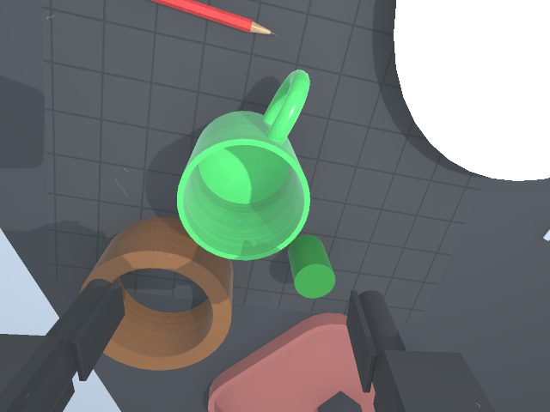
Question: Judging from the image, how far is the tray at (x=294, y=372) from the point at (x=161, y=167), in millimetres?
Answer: 222 millimetres

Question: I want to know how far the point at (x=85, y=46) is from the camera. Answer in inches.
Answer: 9 inches

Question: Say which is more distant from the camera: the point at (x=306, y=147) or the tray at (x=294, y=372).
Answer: The tray at (x=294, y=372)

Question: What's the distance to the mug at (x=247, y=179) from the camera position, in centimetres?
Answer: 26 centimetres

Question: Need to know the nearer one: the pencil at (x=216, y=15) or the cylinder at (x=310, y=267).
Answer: The pencil

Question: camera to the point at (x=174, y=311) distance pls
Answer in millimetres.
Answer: 312 millimetres

